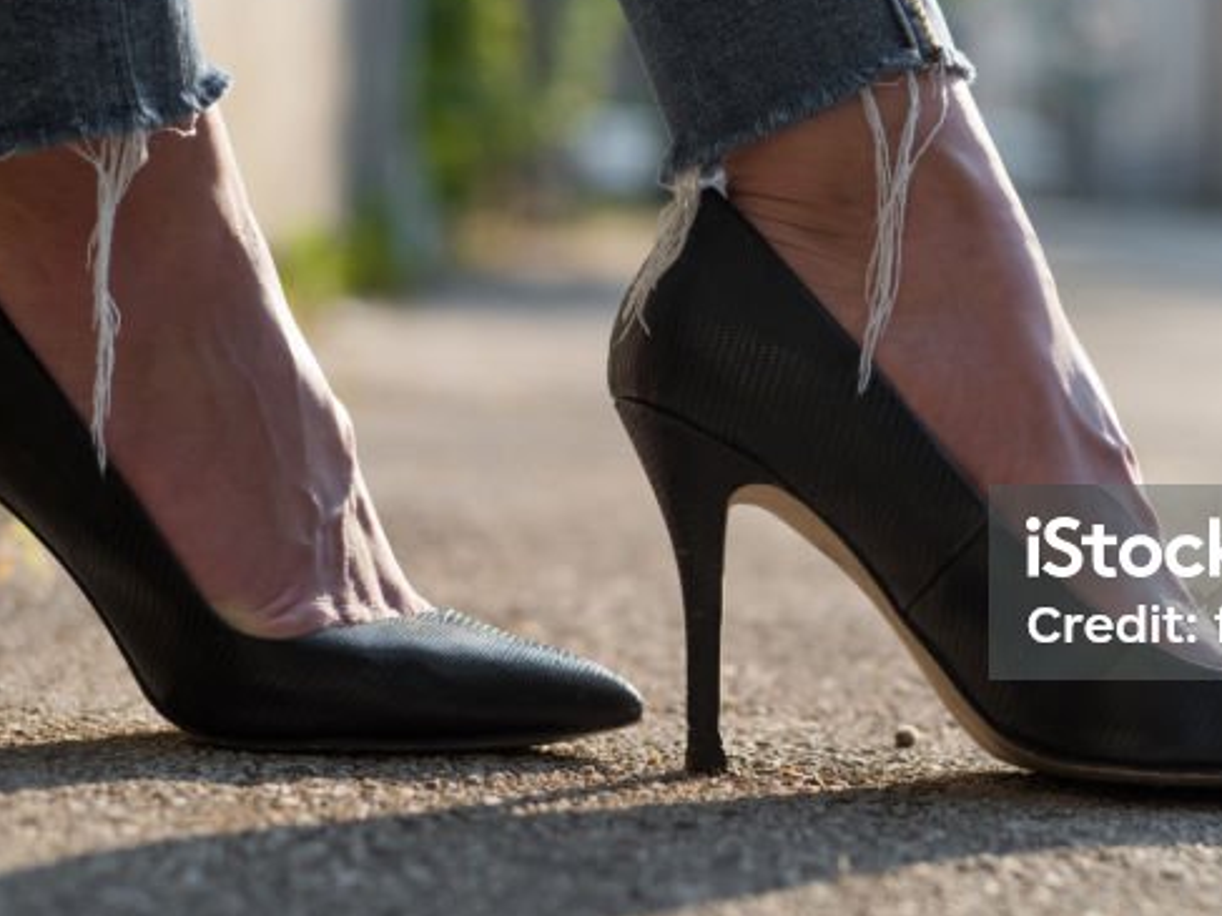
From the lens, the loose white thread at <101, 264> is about 1105 mm away.
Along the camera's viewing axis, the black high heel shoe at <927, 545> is 1106 mm out.
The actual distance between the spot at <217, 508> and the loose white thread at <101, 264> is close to 72 mm.
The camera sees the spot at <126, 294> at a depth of 1111 mm.
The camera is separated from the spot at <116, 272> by 1110 mm.
